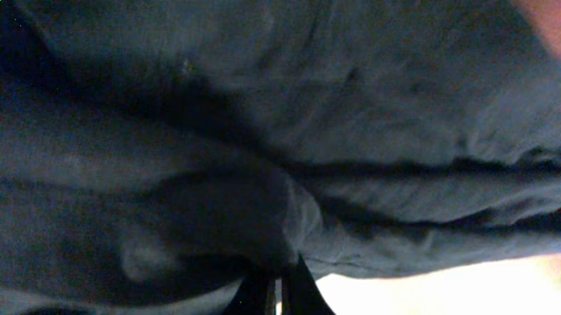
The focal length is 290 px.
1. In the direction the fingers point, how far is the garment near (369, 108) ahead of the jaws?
roughly 0.052 m
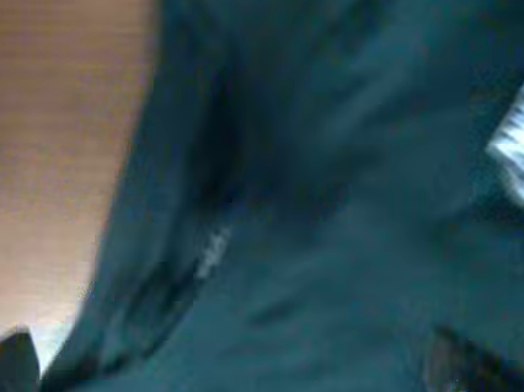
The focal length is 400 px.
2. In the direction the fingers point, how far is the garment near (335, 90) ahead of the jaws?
roughly 0.057 m
